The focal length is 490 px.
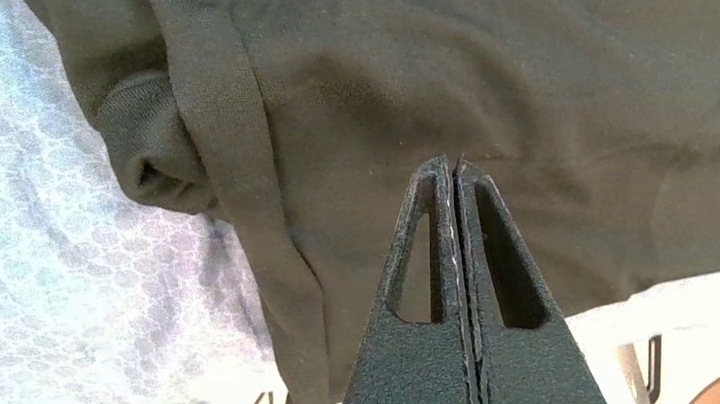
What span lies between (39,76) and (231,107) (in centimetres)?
5.2

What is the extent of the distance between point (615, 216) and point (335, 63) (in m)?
0.11

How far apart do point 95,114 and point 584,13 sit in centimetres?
13.4

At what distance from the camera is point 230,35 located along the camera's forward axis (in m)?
0.12

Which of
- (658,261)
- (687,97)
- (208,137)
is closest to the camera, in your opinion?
(208,137)

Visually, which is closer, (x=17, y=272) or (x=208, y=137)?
(x=208, y=137)

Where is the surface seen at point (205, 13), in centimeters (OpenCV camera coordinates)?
(-3.6, -4.5, 11.8)

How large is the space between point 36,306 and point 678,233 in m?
0.21

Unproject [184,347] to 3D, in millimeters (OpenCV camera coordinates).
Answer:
(-58, 49, 171)

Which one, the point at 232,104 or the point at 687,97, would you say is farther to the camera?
the point at 687,97

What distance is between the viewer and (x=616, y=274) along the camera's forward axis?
17.1cm

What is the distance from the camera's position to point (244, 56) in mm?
119

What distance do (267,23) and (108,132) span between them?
1.79 inches

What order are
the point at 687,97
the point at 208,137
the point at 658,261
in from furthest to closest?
the point at 658,261 → the point at 687,97 → the point at 208,137

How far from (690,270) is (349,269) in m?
0.13

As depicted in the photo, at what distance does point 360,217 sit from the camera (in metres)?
0.15

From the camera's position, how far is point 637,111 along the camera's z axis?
0.458 ft

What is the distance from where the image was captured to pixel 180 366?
17.8 centimetres

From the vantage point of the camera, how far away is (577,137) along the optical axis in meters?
0.14

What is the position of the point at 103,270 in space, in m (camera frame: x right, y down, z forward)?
(-0.075, 0.020, 0.152)

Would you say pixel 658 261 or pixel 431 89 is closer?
pixel 431 89

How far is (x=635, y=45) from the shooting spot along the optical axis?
140mm

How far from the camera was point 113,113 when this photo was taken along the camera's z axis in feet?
0.39
